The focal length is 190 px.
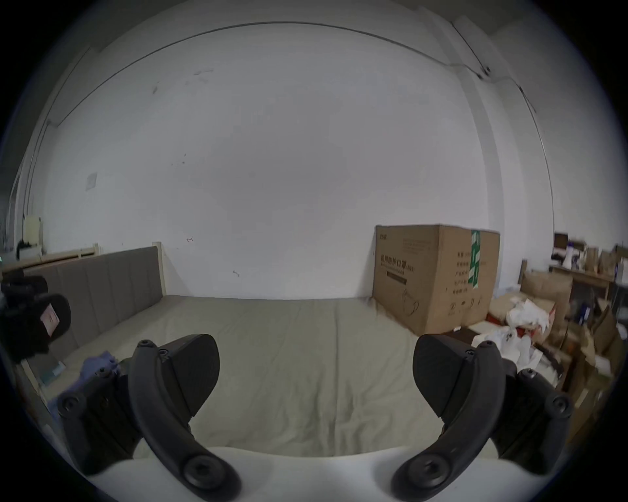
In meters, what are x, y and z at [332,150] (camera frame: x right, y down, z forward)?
(0.123, -0.669, 1.114)

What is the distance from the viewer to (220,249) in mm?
1108

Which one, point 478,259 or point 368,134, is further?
point 368,134

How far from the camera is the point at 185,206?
104.1cm

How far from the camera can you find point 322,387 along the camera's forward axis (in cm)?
44.6

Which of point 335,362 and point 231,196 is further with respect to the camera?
point 231,196

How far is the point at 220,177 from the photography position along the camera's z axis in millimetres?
1053

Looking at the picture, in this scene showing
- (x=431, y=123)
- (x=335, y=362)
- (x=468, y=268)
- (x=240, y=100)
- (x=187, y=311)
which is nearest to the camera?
(x=335, y=362)

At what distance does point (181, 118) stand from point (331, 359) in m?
1.801

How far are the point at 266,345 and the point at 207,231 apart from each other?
83.5 centimetres

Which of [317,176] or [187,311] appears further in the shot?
[317,176]

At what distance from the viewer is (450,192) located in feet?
4.086

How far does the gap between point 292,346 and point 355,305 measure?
1.866 feet

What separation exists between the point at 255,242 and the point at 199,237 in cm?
39.1

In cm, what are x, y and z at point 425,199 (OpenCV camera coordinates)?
(85.4, -39.6, 122.9)

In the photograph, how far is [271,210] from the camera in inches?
44.17

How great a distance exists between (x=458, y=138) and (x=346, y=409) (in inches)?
83.49

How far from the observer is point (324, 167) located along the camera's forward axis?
1.125 metres

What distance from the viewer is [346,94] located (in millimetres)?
1061

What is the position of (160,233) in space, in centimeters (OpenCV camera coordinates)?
(-109.4, -13.0, 103.1)

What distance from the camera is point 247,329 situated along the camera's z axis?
0.758 m

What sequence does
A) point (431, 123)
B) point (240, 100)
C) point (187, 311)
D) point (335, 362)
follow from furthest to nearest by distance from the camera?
point (431, 123) → point (240, 100) → point (187, 311) → point (335, 362)

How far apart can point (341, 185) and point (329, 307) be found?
0.769 m
